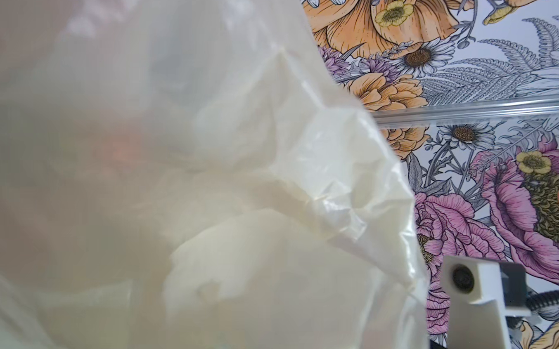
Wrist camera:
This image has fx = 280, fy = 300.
the spot at pixel x=437, y=102 distance from lens ... 867 mm.
estimated 3D distance, the spot at pixel x=472, y=34 to the spot at pixel x=464, y=283 ... 599 mm.
depth reading for the spot at pixel x=492, y=254 ... 745 mm.
the spot at pixel x=464, y=283 observed depth ... 249 mm.
estimated depth of the spot at pixel x=472, y=34 ... 666 mm.
